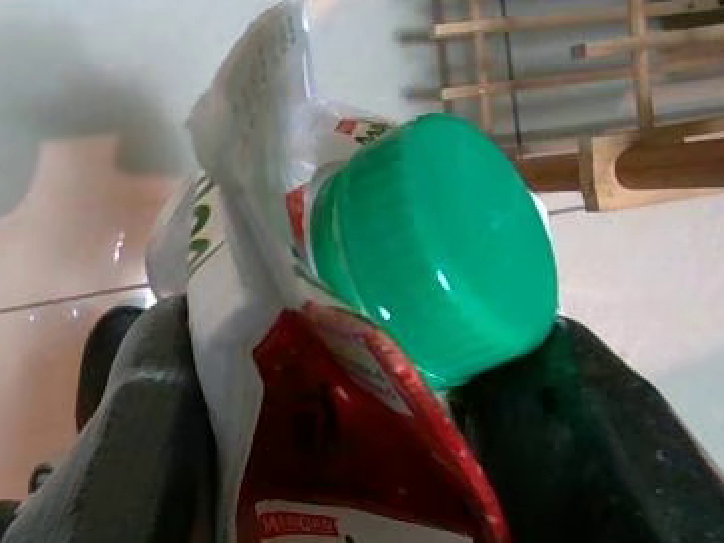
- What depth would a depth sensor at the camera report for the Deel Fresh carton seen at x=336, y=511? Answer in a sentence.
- The Deel Fresh carton seen at x=336, y=511 sits about 3.5 inches away.
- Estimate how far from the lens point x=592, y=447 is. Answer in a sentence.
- It's 2.7 inches away.
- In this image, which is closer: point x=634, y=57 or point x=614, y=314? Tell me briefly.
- Looks like point x=634, y=57.
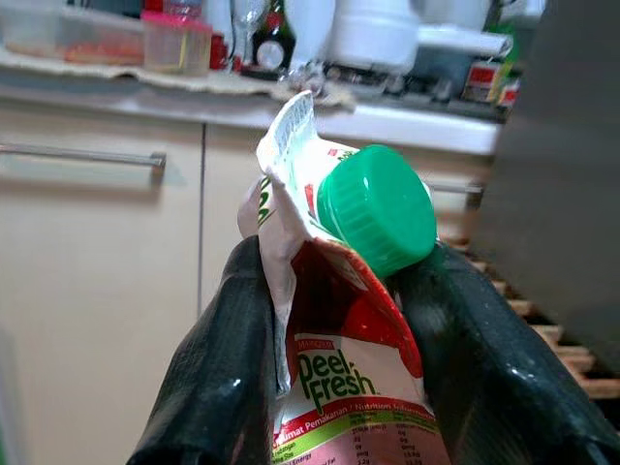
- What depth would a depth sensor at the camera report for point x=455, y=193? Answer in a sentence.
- Point x=455, y=193 sits about 22.2 inches away.
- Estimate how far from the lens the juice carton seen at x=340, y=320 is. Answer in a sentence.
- It's 3.4 inches away.
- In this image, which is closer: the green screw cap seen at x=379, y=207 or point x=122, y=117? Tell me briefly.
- Looks like the green screw cap seen at x=379, y=207.
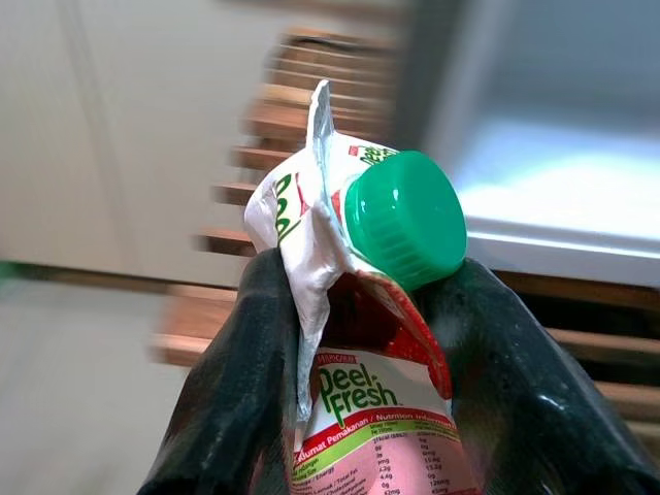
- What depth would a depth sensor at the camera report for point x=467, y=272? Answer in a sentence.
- Point x=467, y=272 sits about 3.2 inches away.
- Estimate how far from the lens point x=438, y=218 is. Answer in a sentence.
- It's 3.1 inches away.
